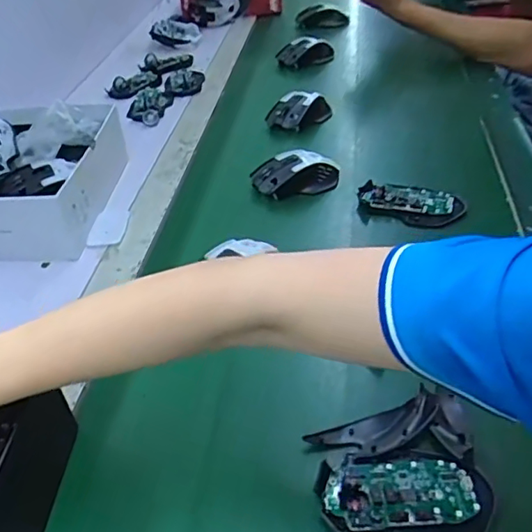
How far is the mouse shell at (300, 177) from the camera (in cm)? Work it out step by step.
Edges: (251, 179), (339, 167)
Physical size ~ 11.3 cm
Size in pixels = sqrt((339 - 251)**2 + (179 - 167)**2) = 89 px
Focal length ~ 550 px
Depth = focal length * physical size / size in pixels = 550 * 11.3 / 89 = 69.8 cm
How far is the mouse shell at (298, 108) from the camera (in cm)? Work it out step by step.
Edges: (265, 121), (326, 101)
Physical size ~ 9.6 cm
Size in pixels = sqrt((326 - 265)**2 + (121 - 101)**2) = 64 px
Depth = focal length * physical size / size in pixels = 550 * 9.6 / 64 = 82.5 cm
